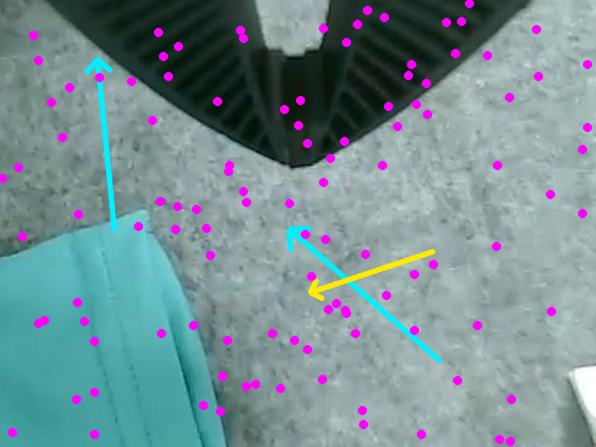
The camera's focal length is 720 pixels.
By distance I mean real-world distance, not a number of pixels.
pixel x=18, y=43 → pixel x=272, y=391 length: 119 mm
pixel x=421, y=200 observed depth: 206 mm
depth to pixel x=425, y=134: 211 mm
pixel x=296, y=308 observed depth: 194 mm
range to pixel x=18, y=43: 199 mm
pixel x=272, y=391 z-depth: 188 mm
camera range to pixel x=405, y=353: 196 mm
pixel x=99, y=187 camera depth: 194 mm
